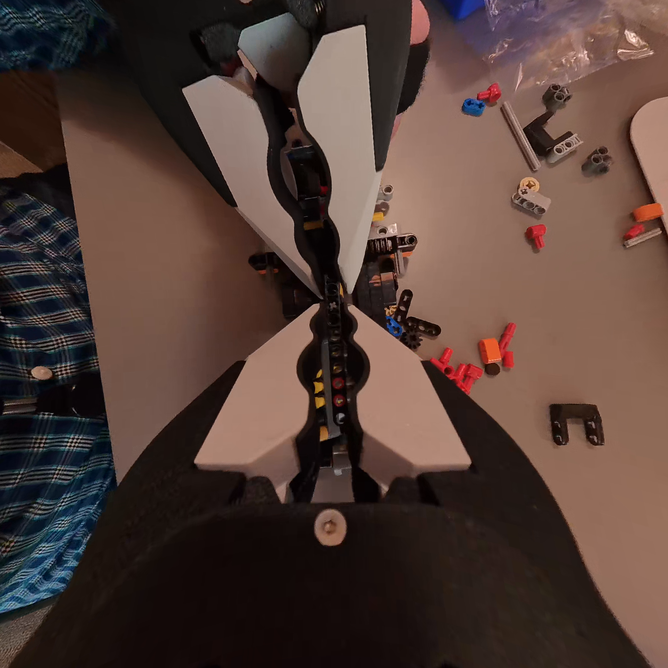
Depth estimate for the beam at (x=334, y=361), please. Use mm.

The beam at (x=334, y=361) sits 140 millimeters from the camera.

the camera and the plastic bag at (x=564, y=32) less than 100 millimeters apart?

Nope.

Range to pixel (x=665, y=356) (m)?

The distance between the lens and pixel (x=665, y=356) is 0.176 meters.

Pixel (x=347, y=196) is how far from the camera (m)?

Pixel (x=347, y=196) sits 0.116 meters from the camera.

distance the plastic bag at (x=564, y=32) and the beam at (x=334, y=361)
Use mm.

As the crow flies, the plastic bag at (x=564, y=32) to the beam at (x=334, y=361) is 290 millimeters.

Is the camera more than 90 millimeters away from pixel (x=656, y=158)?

Yep.

